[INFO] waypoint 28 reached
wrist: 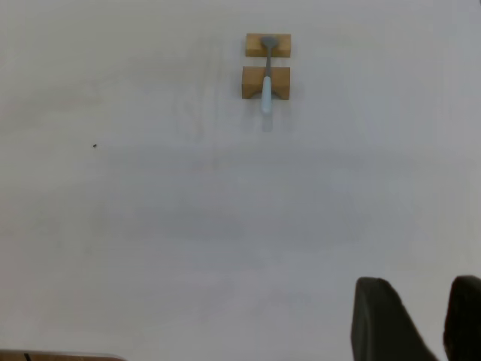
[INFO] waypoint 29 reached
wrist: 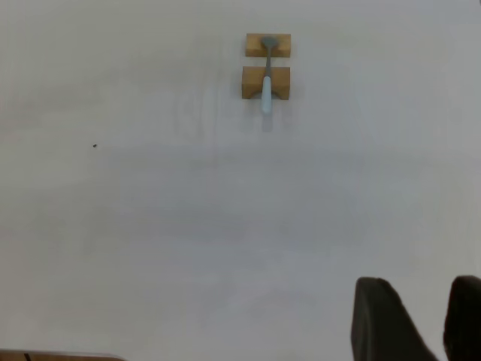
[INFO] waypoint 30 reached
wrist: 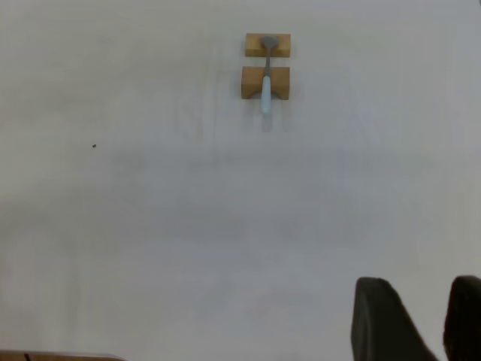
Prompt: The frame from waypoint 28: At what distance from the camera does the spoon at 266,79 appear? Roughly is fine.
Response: The spoon at 266,79 has a depth from the camera of 57 centimeters.

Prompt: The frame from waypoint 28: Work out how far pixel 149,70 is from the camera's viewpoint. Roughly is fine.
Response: From the lens, pixel 149,70 is about 62 centimeters away.

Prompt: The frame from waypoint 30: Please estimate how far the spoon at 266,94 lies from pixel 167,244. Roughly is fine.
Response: Measured point to point, the spoon at 266,94 and pixel 167,244 are 22 centimeters apart.

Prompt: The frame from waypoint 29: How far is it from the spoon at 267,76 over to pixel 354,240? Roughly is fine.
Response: In the real scene, the spoon at 267,76 and pixel 354,240 are separated by 23 centimeters, point to point.

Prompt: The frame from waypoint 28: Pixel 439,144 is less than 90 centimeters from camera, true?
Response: Yes

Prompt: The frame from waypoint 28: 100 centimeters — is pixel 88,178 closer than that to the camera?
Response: Yes

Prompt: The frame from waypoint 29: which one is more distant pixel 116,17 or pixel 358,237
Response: Out of pixel 116,17 and pixel 358,237, the one further from the camera is pixel 116,17.

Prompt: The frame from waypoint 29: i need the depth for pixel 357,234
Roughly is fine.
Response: Relative to the camera, pixel 357,234 sits at a depth of 51 centimeters.

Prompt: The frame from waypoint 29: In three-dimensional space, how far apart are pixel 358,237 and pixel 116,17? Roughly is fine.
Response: The real-world distance between pixel 358,237 and pixel 116,17 is approximately 46 centimeters.

